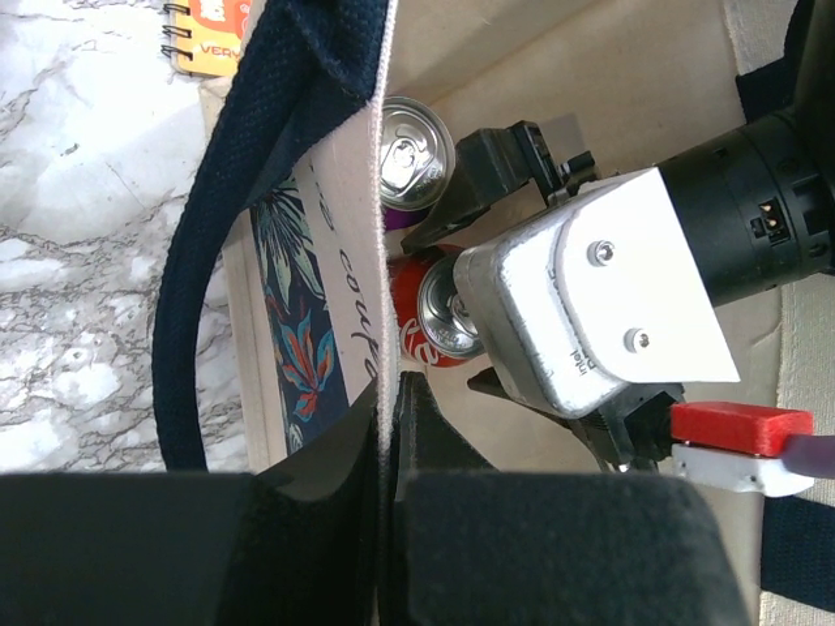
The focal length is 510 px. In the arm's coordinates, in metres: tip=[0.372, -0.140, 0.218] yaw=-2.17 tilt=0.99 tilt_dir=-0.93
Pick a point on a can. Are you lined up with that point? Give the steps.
Can: at (439, 335)
Where the gripper would land if it went straight down: (269, 360)
Error right in the picture ≈ 0.061 m
Error up in the picture ≈ 0.015 m
Picture right, in the arm's axes = (cos(yaw), sin(yaw)) = (cos(-2.17), sin(-2.17)) = (-0.564, -0.826)
Picture up, in the arm's axes = (-sin(yaw), cos(yaw)) = (0.826, -0.564)
Move = error right × picture right + error up × picture up = 0.061 × (-0.564, -0.826) + 0.015 × (0.826, -0.564) = (-0.022, -0.059) m
New position = tip + move = (0.372, -0.140) + (-0.022, -0.059) = (0.350, -0.199) m
Length of the move = √((-0.022)² + (-0.059)²) = 0.063 m
Lined up (within 0.02 m)? 0.063 ≥ 0.02, so no
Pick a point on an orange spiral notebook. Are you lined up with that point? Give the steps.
Orange spiral notebook: at (206, 29)
Where the gripper would land if it went straight down: (269, 360)
Error right in the picture ≈ -0.042 m
Error up in the picture ≈ 0.196 m
Picture right, in the arm's axes = (cos(yaw), sin(yaw)) = (cos(-2.17), sin(-2.17)) = (-0.564, -0.826)
Picture up, in the arm's axes = (-sin(yaw), cos(yaw)) = (0.826, -0.564)
Move = error right × picture right + error up × picture up = -0.042 × (-0.564, -0.826) + 0.196 × (0.826, -0.564) = (0.186, -0.076) m
New position = tip + move = (0.372, -0.140) + (0.186, -0.076) = (0.558, -0.216) m
Length of the move = √(0.186² + (-0.076)²) = 0.201 m
Lined up (within 0.02 m)? 0.201 ≥ 0.02, so no
